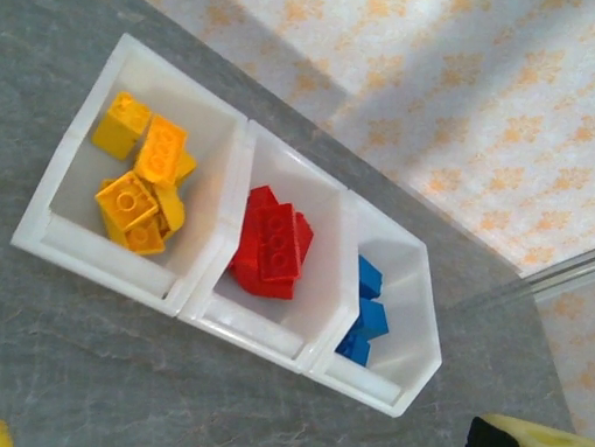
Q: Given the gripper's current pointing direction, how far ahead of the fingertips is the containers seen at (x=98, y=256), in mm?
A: 204 millimeters ahead.
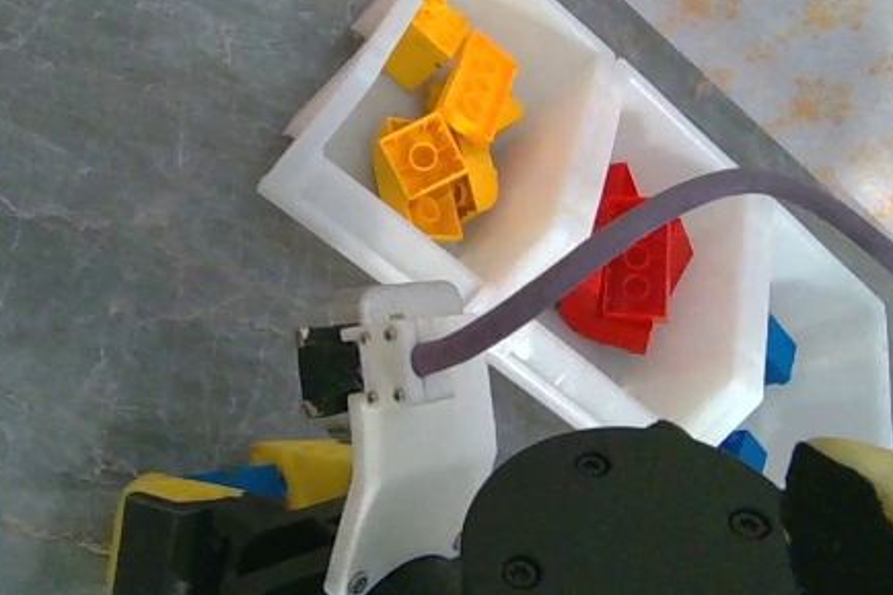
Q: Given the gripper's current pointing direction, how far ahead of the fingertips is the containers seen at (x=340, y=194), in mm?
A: 240 millimeters ahead.
